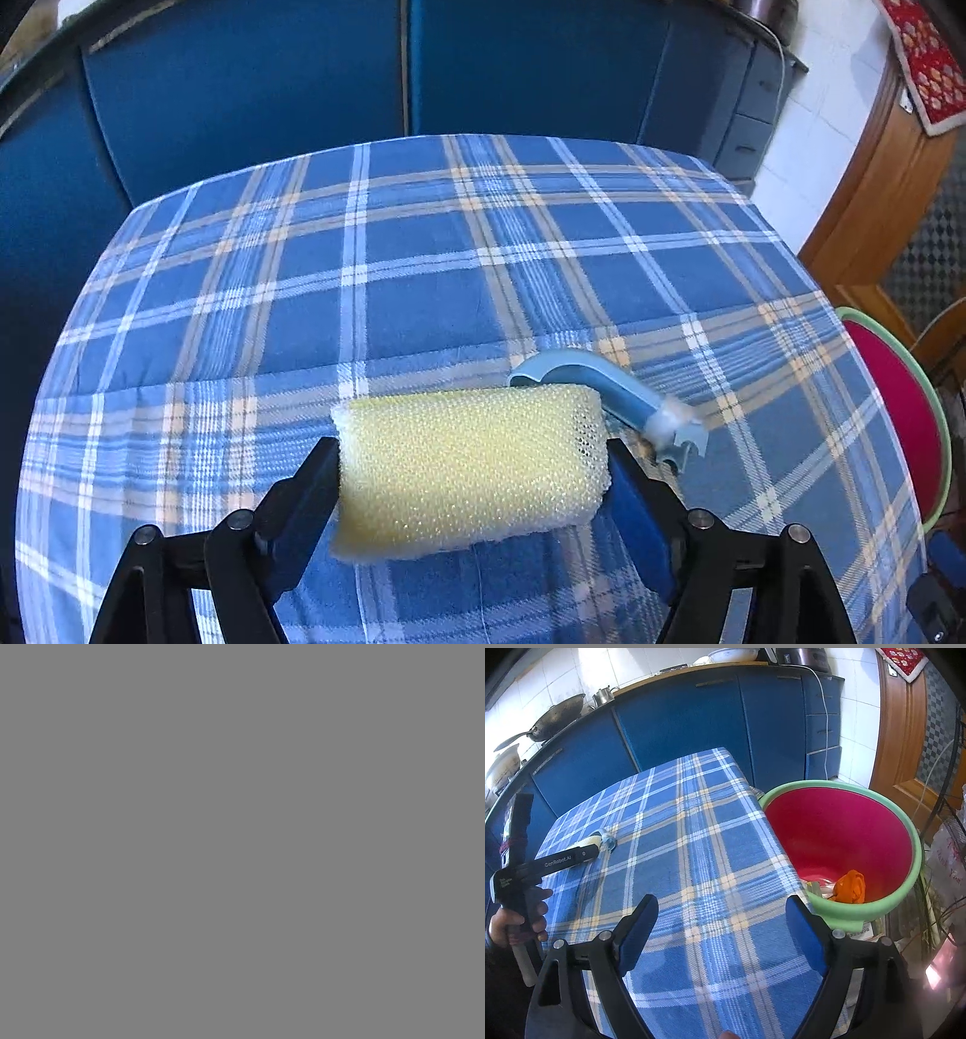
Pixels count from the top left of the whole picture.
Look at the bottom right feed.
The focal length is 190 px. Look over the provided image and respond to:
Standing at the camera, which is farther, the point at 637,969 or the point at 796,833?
the point at 796,833

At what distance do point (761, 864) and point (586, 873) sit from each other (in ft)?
0.78

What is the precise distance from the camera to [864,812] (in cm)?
25.4

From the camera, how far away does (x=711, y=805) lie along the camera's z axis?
0.24m

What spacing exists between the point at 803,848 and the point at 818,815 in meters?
0.08

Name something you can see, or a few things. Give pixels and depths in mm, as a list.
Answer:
- red bucket (840, 829): 310 mm

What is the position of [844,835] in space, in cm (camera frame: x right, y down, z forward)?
(24.0, -2.2, 31.2)

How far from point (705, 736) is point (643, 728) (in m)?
0.23

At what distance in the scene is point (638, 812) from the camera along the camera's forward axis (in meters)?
0.27

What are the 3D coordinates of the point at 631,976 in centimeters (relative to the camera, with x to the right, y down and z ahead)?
(-7.7, 10.9, 11.3)

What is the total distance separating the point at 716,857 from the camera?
178mm

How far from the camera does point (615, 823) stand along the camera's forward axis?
27.0cm

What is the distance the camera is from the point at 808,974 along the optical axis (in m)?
0.09

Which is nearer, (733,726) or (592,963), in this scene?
(592,963)

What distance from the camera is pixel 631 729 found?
46.6cm

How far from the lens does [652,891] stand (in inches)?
6.60

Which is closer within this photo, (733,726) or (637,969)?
(637,969)

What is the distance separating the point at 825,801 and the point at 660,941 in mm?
332
